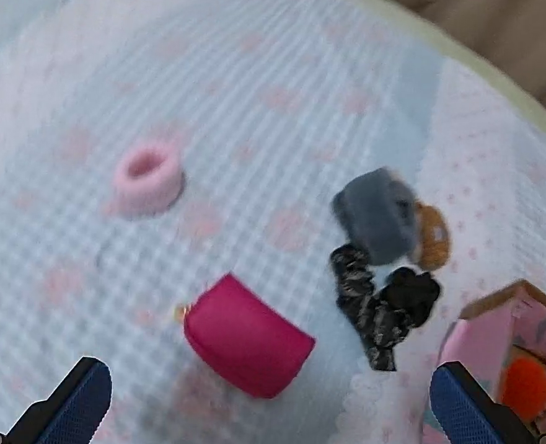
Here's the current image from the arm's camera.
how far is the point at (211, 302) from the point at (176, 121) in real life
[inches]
7.9

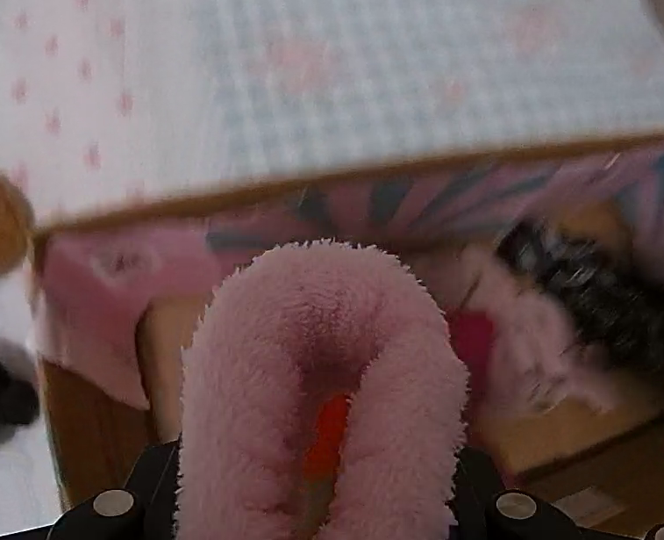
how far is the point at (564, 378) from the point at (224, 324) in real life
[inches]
7.9

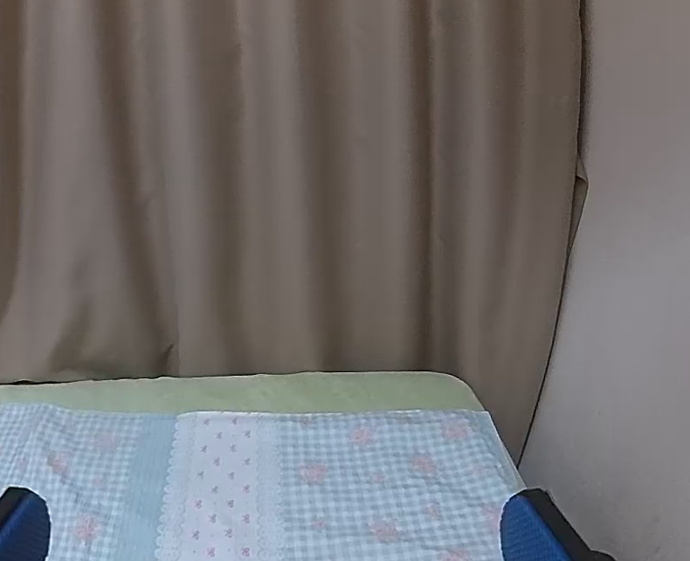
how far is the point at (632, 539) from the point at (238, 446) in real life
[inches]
26.5

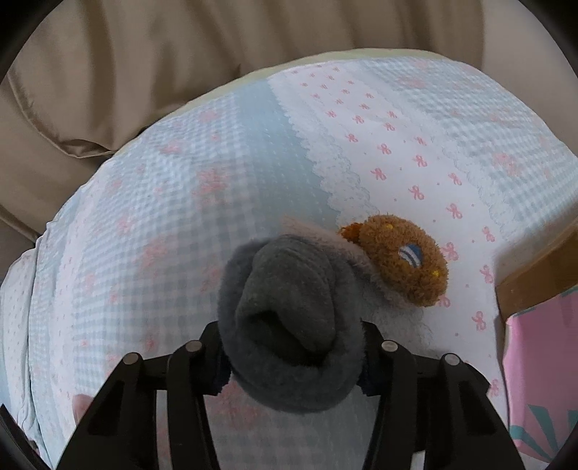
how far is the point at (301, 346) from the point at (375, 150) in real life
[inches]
7.7

